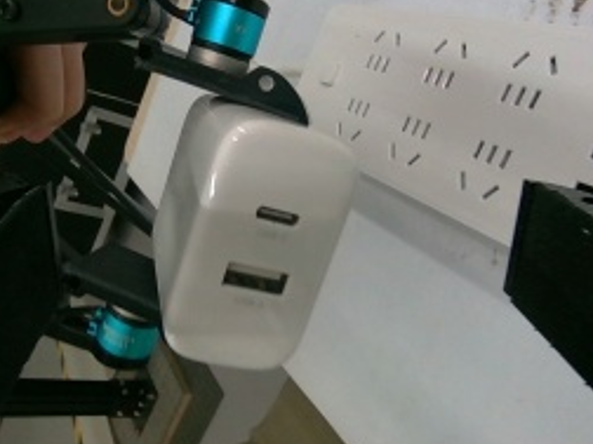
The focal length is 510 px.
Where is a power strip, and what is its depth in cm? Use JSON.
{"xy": [471, 106], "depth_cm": 21.9}
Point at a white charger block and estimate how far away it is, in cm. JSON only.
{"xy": [255, 207], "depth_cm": 7.9}
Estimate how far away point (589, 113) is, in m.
0.18
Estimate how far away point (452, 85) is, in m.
0.23
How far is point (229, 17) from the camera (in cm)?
9.6
